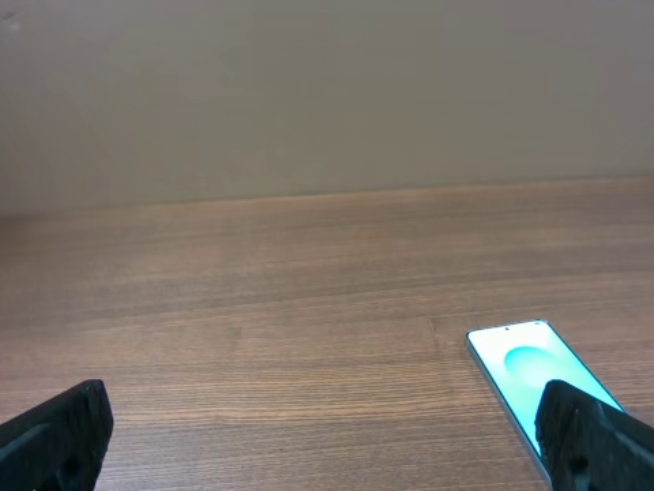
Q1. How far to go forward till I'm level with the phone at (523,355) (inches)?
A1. Looks like 7.3 in.

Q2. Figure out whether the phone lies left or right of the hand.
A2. Right.

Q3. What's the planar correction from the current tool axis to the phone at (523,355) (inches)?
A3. It's 5.7 in right and 5.6 in down in the gripper's frame.

